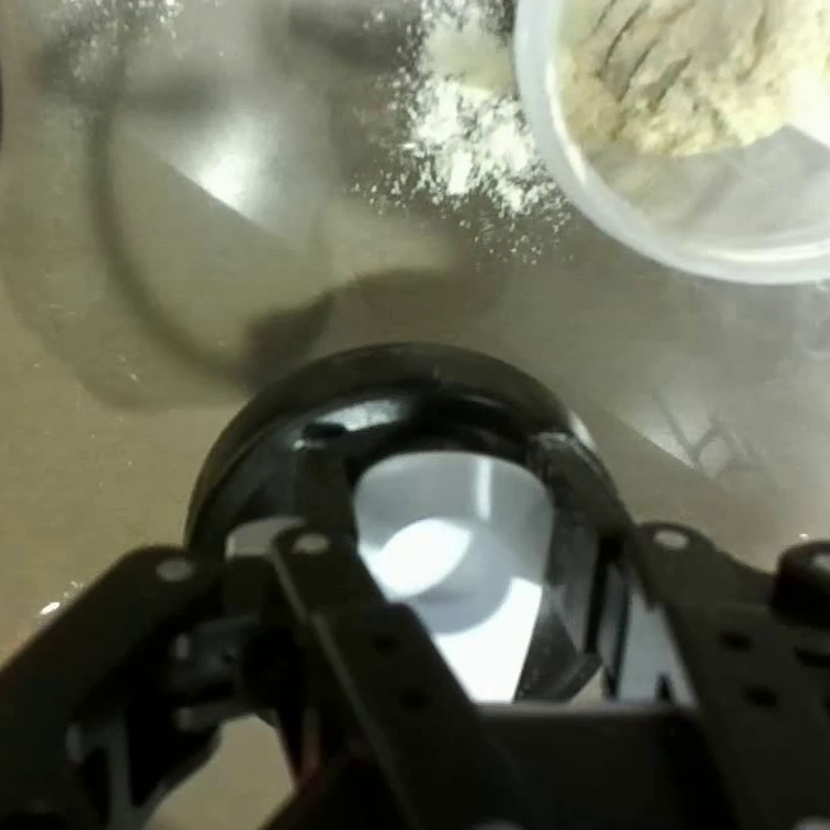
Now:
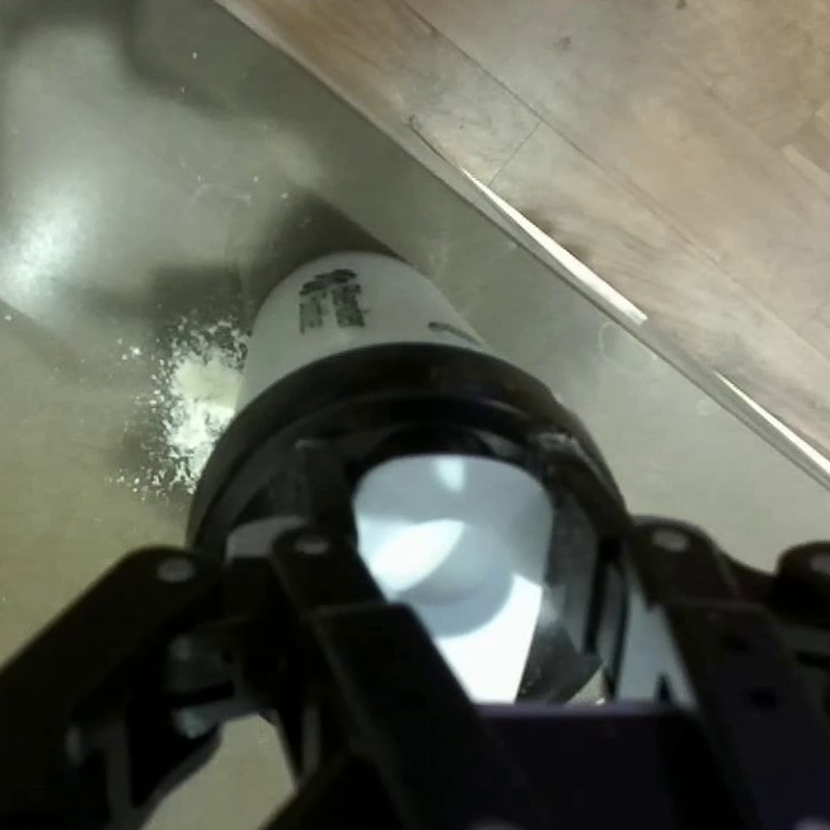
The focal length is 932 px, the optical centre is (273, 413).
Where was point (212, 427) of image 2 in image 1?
[464, 117]
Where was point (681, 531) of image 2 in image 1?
on the gripper
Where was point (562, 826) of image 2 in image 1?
on the gripper
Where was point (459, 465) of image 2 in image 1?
moved
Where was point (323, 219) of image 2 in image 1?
out of view
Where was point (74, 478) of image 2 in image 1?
[302, 188]
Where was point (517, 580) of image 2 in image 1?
moved
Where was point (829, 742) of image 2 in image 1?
on the gripper
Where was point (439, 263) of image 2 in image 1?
out of view
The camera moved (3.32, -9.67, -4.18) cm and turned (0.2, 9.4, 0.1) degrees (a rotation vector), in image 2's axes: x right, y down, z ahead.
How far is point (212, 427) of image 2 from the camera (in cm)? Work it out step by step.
Match in image 1: (464, 117)
Lens distortion: small
With the camera's turn undone = (464, 117) rotated by (-0.2, -9.4, -0.1) degrees = (308, 126)
Parallax in y = 126 - 427 = -301 px
Pixels from centre = 126 - 413 = -287 px
Depth = (focal length * move down - pixels from centre * move ahead) / parallax = (932 * (-9.67) - (-287) * (-4.18)) / (-301) = (-9012.44 - 1199.66) / (-301) = -10212.1 / (-301) = 33.9 cm
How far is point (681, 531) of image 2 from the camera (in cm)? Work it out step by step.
Match in image 1: it moves with the camera, so can't triangulate
Estimated depth ~ 13.1 cm
